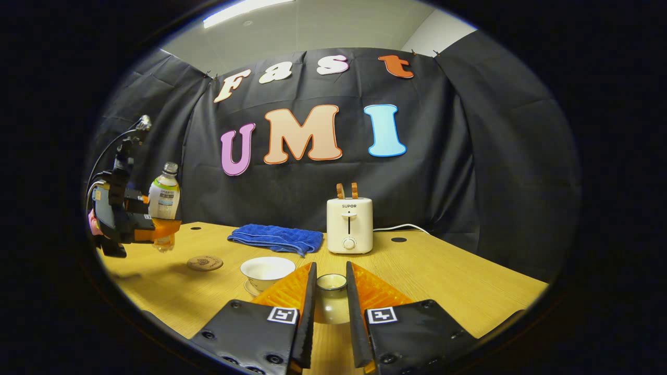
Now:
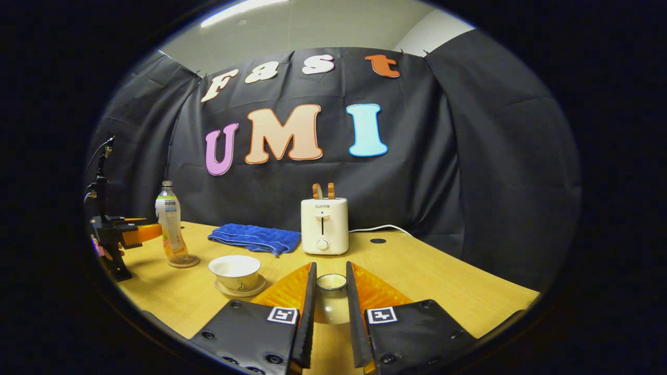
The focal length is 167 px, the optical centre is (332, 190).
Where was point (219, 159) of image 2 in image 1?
[235, 159]
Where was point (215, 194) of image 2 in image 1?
[232, 194]
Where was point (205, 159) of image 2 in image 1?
[221, 159]
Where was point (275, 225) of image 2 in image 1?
[296, 225]
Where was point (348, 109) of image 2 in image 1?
[365, 110]
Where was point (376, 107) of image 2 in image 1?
[393, 108]
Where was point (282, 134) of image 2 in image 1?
[301, 134]
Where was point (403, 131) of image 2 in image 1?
[420, 131]
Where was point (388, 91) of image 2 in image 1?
[403, 92]
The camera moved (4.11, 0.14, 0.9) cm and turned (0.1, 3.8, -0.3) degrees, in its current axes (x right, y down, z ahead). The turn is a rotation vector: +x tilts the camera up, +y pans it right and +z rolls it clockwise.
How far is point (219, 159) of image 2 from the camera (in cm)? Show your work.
Same point in image 1: (235, 159)
Lens distortion: too large to triangulate
Depth by eye ≈ 79.0 cm
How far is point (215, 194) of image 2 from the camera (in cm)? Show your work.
Same point in image 1: (232, 194)
Lens distortion: too large to triangulate
Depth by eye ≈ 79.2 cm
